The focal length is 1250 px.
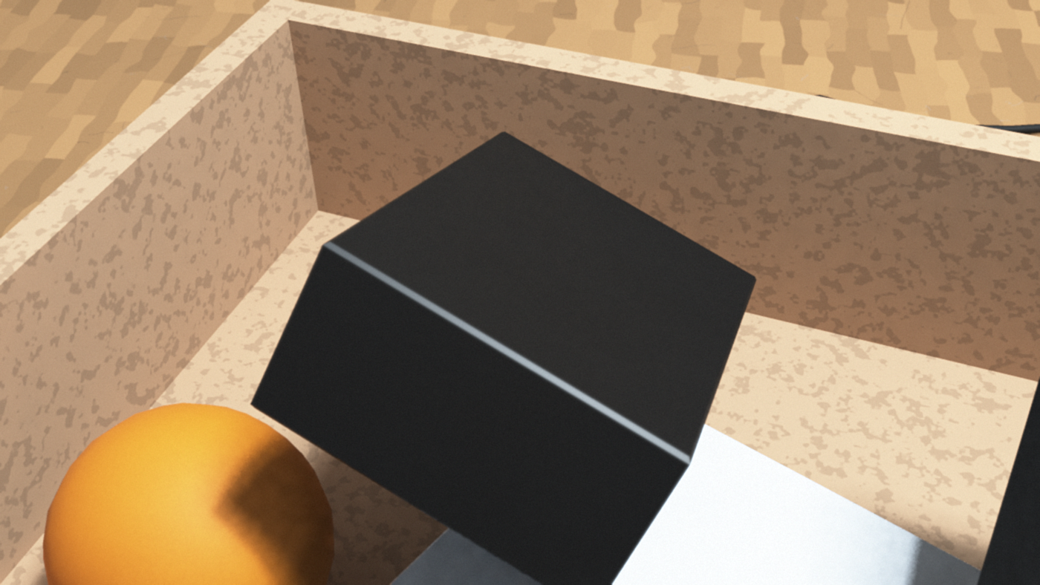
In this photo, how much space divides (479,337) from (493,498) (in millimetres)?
30

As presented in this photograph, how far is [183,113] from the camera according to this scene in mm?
336

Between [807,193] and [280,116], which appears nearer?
[807,193]

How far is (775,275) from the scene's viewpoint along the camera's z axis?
1.199 ft

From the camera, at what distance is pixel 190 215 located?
35.0 centimetres

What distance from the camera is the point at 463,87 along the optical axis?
0.366m

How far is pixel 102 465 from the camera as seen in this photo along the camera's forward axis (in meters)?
0.258

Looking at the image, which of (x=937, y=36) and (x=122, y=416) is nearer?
(x=122, y=416)

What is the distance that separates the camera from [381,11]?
53.3 centimetres

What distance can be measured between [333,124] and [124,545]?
0.180m

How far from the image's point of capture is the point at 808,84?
18.97 inches

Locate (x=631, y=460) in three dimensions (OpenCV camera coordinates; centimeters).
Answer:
(1.9, 2.8, 20.6)

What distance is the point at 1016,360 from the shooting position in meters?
0.352

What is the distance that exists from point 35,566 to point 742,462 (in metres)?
0.177

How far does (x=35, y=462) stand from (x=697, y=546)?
0.542ft

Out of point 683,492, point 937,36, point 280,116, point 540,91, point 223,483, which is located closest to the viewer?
point 223,483

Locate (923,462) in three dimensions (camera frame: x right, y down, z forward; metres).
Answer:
(0.108, 0.045, 0.332)
